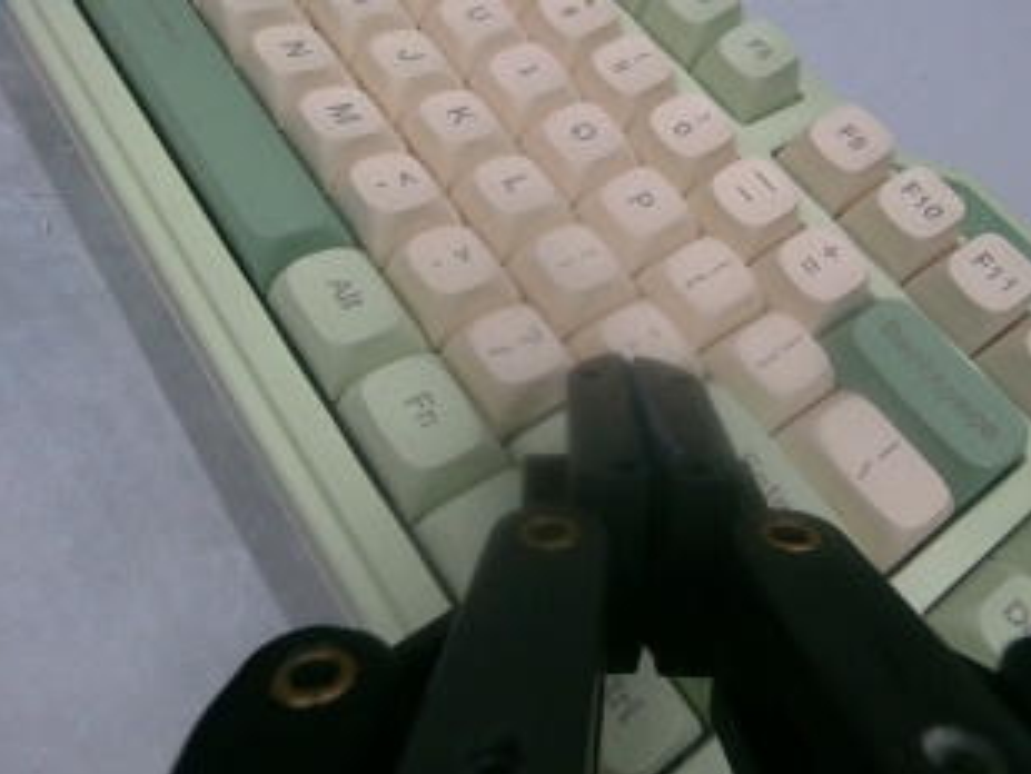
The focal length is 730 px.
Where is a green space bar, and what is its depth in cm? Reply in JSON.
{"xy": [258, 195], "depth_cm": 11.9}
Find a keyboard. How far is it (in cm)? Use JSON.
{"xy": [452, 195], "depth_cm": 13.1}
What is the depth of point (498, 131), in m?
0.14
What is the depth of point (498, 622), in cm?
6.2
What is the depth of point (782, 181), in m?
0.14
